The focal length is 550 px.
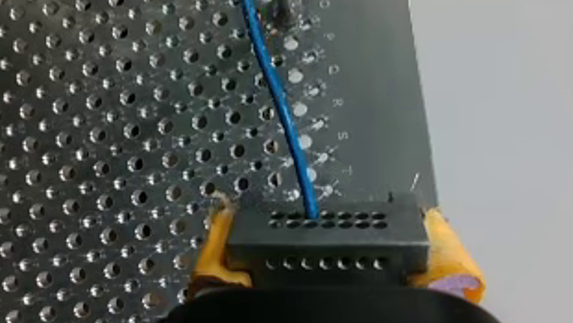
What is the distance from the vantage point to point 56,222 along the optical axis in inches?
13.31

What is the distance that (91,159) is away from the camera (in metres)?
0.336

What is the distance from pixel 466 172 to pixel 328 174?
3.22 inches

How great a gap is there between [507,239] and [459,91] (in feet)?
0.299

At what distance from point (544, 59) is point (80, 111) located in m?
0.277

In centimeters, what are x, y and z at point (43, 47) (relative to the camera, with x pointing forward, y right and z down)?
(34.3, -14.5, -6.9)

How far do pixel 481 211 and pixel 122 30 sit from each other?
24.0cm

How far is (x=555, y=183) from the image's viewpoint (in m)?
0.318

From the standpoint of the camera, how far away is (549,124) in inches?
12.62

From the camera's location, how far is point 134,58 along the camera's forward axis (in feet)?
1.110

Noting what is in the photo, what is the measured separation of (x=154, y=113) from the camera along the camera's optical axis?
0.335 metres

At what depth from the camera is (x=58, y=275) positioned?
0.334 m

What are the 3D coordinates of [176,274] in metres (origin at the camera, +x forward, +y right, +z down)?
(0.328, -0.064, 0.065)

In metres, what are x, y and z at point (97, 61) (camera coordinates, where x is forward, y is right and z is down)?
(0.340, -0.113, -0.060)

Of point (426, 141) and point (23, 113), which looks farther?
point (23, 113)

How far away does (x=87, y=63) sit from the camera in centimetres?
34.1

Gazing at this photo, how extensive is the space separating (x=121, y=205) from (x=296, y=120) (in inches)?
4.50

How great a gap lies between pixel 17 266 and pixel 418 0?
0.933 ft

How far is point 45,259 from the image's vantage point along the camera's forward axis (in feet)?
1.099
